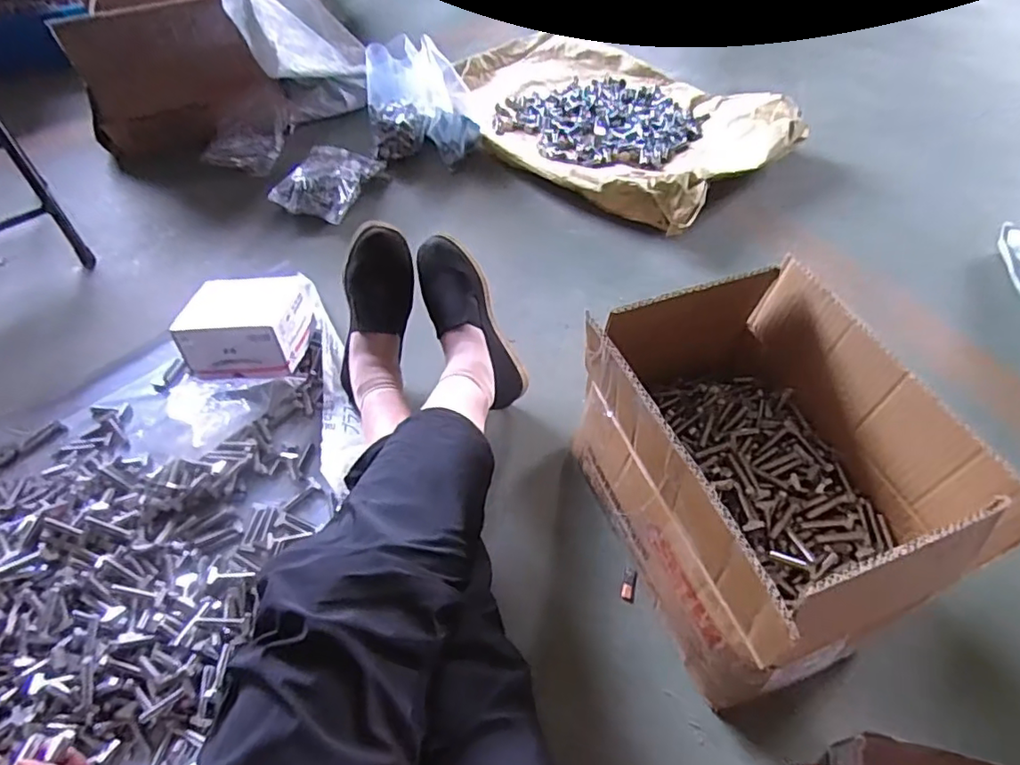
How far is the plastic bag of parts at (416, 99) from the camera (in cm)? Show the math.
Edge pixels: (403, 34), (403, 157)
Physical size ≈ 24.8 cm
Size in the image = 157 − 34 = 123 px
Focal length ≈ 590 px
Depth = focal length × physical size / size in the image = 590 × 24.8 / 123 = 119.0 cm
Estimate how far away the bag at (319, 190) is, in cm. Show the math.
Edge pixels: (268, 199), (386, 165)
Physical size ≈ 23.6 cm
Size in the image = √((386 − 268)² + (199 − 165)²) = 123 px
Depth = focal length × physical size / size in the image = 590 × 23.6 / 123 = 113.2 cm
